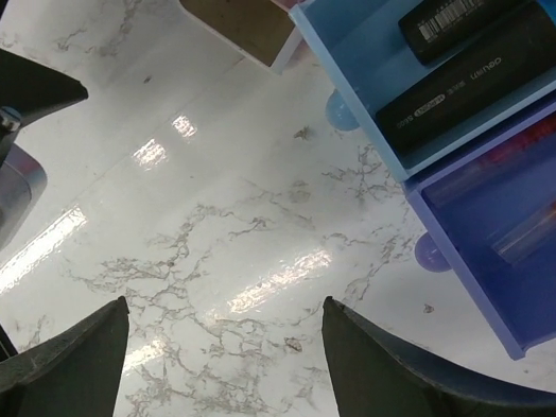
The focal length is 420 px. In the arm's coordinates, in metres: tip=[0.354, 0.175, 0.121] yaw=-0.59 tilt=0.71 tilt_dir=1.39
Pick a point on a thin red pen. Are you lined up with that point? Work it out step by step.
Thin red pen: pixel (530, 228)
Where the gripper would land if lowered vertically: (284, 251)
Error right in the picture ≈ 0.121 m
Error up in the picture ≈ 0.021 m
Picture right, in the arm's axes = (cos(yaw), sin(yaw)) = (cos(-0.59), sin(-0.59)) = (0.831, -0.556)
Picture up, in the arm's axes = (-sin(yaw), cos(yaw)) = (0.556, 0.831)
Move = error right × picture right + error up × picture up = 0.121 × (0.831, -0.556) + 0.021 × (0.556, 0.831) = (0.112, -0.050) m
Goal = tip + move = (0.354, 0.175) + (0.112, -0.050) = (0.466, 0.125) m
Distance to move = √(0.112² + (-0.050)²) = 0.123 m
Lined up (within 0.02 m)? 0.123 ≥ 0.02, so no
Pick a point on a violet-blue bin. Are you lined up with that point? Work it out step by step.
Violet-blue bin: pixel (485, 255)
Where the gripper would land if lowered vertically: (284, 251)
Error right in the picture ≈ 0.104 m
Error up in the picture ≈ 0.007 m
Picture right, in the arm's axes = (cos(yaw), sin(yaw)) = (cos(-0.59), sin(-0.59)) = (0.831, -0.556)
Picture up, in the arm's axes = (-sin(yaw), cos(yaw)) = (0.556, 0.831)
Move = error right × picture right + error up × picture up = 0.104 × (0.831, -0.556) + 0.007 × (0.556, 0.831) = (0.090, -0.052) m
Goal = tip + move = (0.354, 0.175) + (0.090, -0.052) = (0.444, 0.123) m
Distance to move = √(0.090² + (-0.052)²) = 0.104 m
Lined up (within 0.02 m)? 0.104 ≥ 0.02, so no
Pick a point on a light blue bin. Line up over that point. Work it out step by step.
Light blue bin: pixel (348, 42)
Where the gripper would land if lowered vertically: (284, 251)
Error right in the picture ≈ 0.031 m
Error up in the picture ≈ 0.111 m
Picture right, in the arm's axes = (cos(yaw), sin(yaw)) = (cos(-0.59), sin(-0.59)) = (0.831, -0.556)
Picture up, in the arm's axes = (-sin(yaw), cos(yaw)) = (0.556, 0.831)
Move = error right × picture right + error up × picture up = 0.031 × (0.831, -0.556) + 0.111 × (0.556, 0.831) = (0.087, 0.075) m
Goal = tip + move = (0.354, 0.175) + (0.087, 0.075) = (0.441, 0.250) m
Distance to move = √(0.087² + 0.075²) = 0.115 m
Lined up before the move (within 0.02 m)? 0.115 ≥ 0.02, so no
